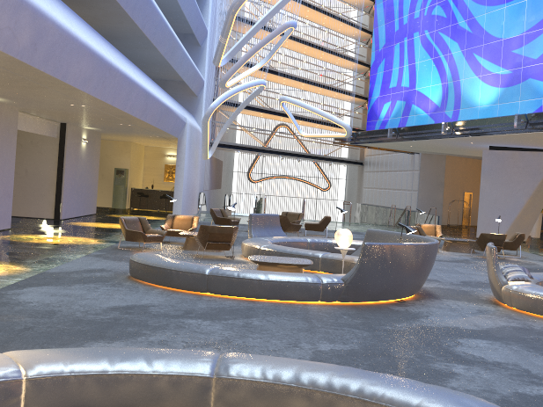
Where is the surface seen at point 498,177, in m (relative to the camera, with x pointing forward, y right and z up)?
(34.06, 9.93, 1.16)

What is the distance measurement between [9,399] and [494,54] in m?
28.8

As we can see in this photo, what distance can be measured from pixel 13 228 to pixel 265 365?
1830cm

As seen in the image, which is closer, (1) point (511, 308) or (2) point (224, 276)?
(2) point (224, 276)

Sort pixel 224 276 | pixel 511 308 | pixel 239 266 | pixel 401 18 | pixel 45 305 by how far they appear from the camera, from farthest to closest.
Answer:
pixel 401 18, pixel 239 266, pixel 511 308, pixel 224 276, pixel 45 305

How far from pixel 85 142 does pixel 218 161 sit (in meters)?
23.6

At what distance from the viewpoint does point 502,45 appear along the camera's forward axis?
100 ft

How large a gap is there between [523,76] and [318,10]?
27.4 metres

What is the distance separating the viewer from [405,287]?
12675mm

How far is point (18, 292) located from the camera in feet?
36.5

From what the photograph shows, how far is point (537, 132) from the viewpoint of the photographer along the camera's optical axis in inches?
1086

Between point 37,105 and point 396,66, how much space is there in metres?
22.8

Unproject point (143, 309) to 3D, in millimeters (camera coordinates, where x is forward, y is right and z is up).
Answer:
(10369, -1701, -1408)

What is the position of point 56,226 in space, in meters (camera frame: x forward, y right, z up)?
(24.47, -6.73, -0.71)

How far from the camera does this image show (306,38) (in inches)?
2095

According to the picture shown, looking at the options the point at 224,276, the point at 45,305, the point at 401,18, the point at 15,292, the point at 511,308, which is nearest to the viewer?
the point at 45,305

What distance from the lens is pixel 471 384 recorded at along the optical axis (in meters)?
7.49

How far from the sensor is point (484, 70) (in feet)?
104

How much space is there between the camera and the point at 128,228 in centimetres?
1862

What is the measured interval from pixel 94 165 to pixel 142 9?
39.0ft

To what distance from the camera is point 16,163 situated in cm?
2757

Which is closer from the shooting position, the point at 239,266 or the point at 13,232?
the point at 239,266

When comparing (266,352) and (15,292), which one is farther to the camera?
(15,292)
